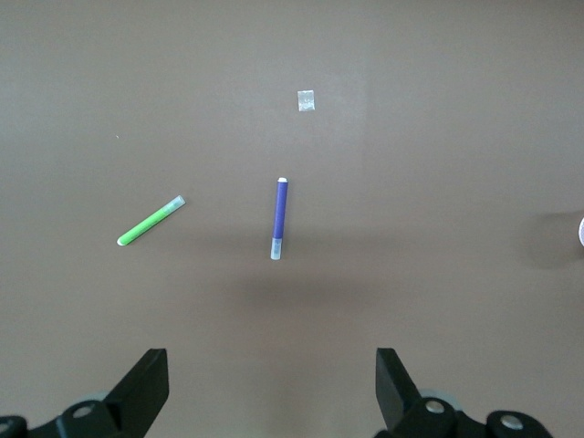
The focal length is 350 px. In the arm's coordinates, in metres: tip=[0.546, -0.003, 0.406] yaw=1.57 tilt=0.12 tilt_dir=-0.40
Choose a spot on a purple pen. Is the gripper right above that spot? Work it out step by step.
Purple pen: at (283, 182)
Going straight down, the gripper lands at: (300, 210)
Gap right in the picture ≈ -0.026 m
Gap up in the picture ≈ 0.046 m
Picture right, in the arm's axes = (cos(yaw), sin(yaw)) = (cos(1.57), sin(1.57)) = (0.001, 1.000)
Picture up, in the arm's axes = (-sin(yaw), cos(yaw)) = (-1.000, 0.001)
Move = gap right × picture right + gap up × picture up = -0.026 × (0.001, 1.000) + 0.046 × (-1.000, 0.001) = (-0.046, -0.026) m
New position = tip + move = (0.546, -0.003) + (-0.046, -0.026) = (0.500, -0.029) m
Length of the move = √((-0.046)² + (-0.026)²) = 0.053 m
Lined up (within 0.02 m)? 0.053 ≥ 0.02, so no
